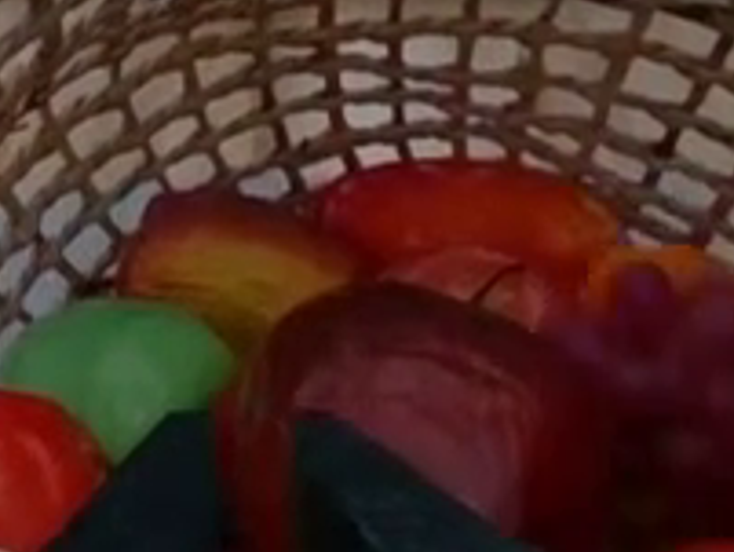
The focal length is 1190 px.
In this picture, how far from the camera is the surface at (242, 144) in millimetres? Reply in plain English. Looks like 379 millimetres.
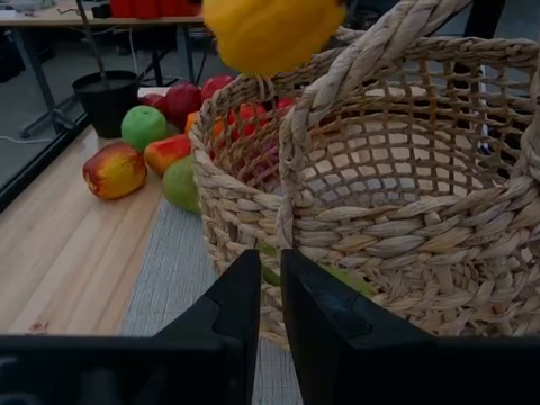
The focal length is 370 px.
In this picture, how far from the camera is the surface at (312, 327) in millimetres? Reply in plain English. Looks like 77 millimetres.
